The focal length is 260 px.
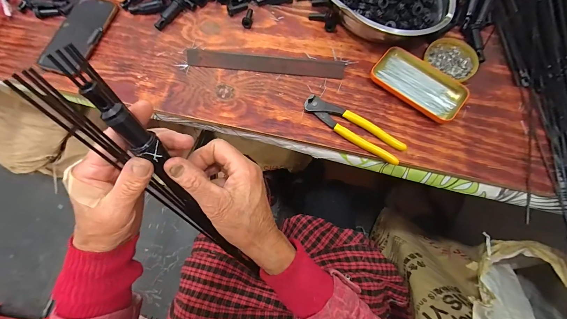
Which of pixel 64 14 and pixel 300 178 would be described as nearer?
pixel 64 14

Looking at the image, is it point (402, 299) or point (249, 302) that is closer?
point (249, 302)

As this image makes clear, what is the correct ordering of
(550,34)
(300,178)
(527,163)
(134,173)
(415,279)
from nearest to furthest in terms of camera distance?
(134,173) → (527,163) → (550,34) → (415,279) → (300,178)

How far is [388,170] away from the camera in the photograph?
1.394 ft

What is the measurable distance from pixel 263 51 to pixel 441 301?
0.662m

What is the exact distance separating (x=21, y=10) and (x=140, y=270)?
57.5cm

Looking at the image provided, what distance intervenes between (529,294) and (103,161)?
926 mm

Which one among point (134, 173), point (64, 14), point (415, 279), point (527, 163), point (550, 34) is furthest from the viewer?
point (415, 279)

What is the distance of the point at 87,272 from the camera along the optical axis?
25.0cm

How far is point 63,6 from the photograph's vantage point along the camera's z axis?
500 millimetres

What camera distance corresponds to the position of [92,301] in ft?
0.843

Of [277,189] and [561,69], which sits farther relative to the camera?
[277,189]

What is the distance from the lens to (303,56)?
1.535 feet

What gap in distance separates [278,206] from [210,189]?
2.976ft

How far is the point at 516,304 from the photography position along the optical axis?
475 millimetres

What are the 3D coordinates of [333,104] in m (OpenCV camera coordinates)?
(0.082, -0.090, 0.432)

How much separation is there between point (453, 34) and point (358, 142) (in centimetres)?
28.9

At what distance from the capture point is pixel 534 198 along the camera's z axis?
0.404m

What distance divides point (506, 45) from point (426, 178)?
289mm

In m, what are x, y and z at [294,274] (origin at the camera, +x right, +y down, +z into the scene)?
(0.011, 0.111, 0.253)

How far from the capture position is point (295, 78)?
1.481 feet

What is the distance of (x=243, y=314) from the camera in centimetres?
44.1

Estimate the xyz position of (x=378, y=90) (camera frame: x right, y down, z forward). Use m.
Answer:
(0.157, -0.114, 0.437)
